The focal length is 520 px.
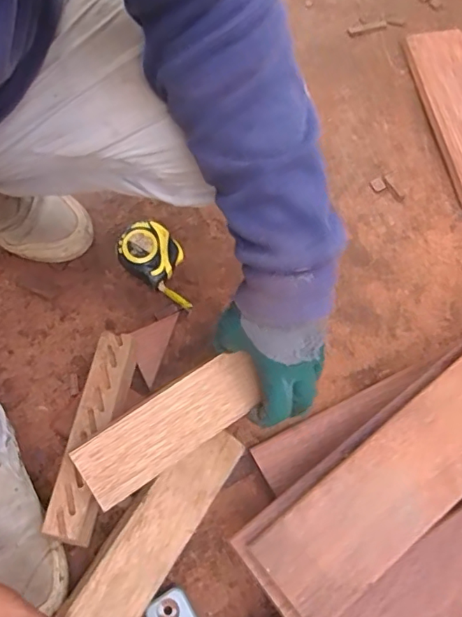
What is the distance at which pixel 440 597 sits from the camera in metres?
0.464

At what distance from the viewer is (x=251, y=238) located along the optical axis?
39.1cm

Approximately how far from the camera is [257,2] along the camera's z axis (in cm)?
34.3

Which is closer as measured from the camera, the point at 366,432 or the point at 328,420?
the point at 366,432

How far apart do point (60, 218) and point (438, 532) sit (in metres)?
0.542

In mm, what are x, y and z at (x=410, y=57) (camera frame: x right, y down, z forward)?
(264, -374, 829)

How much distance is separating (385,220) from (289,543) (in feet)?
1.501

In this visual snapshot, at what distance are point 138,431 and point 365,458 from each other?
21.1 centimetres

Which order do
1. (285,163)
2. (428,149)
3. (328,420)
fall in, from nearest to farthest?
1. (285,163)
2. (328,420)
3. (428,149)

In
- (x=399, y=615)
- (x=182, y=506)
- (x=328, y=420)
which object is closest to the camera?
(x=399, y=615)

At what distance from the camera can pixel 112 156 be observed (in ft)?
1.427

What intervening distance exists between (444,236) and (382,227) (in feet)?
0.261

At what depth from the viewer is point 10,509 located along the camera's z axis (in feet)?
1.574

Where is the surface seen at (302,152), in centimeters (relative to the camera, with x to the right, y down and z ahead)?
(4.9, -10.9, 37.8)

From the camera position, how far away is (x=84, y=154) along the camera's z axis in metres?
0.429

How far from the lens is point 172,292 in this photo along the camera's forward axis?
0.647m

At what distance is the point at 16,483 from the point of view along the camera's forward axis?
494 millimetres

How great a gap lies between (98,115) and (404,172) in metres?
0.492

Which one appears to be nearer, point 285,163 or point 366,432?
point 285,163

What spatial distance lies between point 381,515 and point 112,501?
0.783 feet

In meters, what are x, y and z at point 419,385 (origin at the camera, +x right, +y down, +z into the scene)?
(0.188, 0.080, 0.548)

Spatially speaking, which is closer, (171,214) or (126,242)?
(126,242)

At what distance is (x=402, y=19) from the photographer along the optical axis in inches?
34.16
